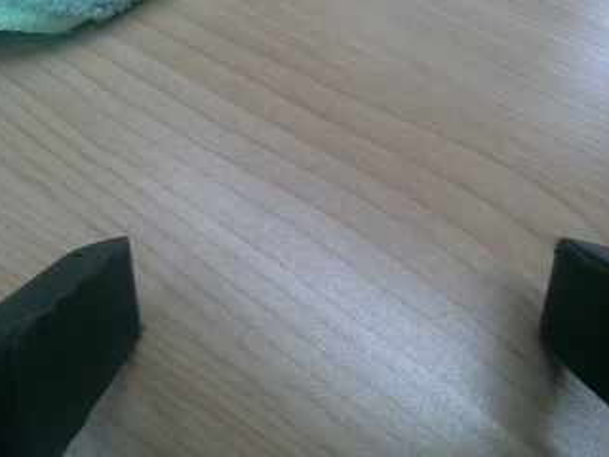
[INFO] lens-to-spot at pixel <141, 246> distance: 106 mm
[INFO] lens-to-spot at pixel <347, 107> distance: 127 mm
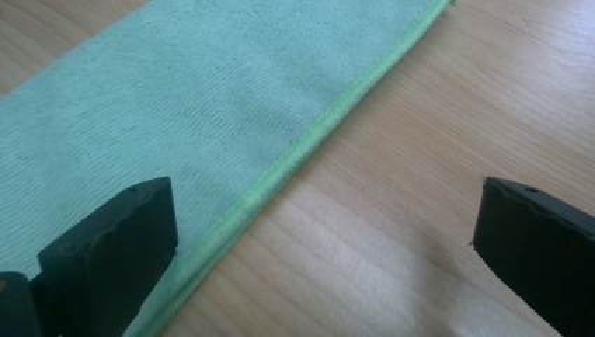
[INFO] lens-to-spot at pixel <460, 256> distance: 109 mm
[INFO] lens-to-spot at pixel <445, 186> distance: 122 mm
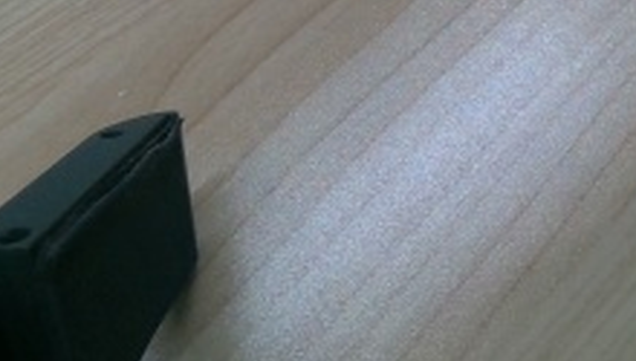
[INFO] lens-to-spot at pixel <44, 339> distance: 66 mm
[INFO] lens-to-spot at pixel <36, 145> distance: 116 mm
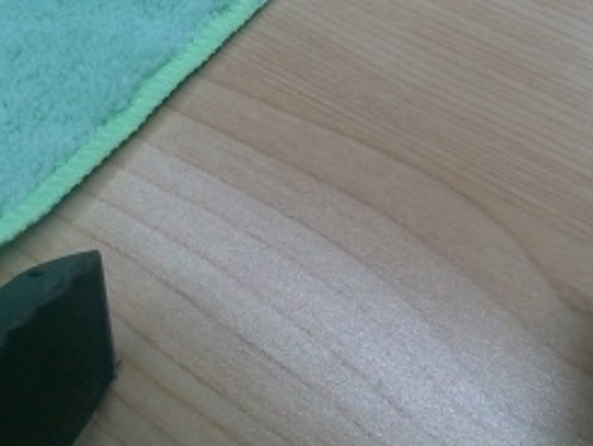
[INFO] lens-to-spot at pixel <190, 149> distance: 120 mm
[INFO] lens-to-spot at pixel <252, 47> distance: 134 mm
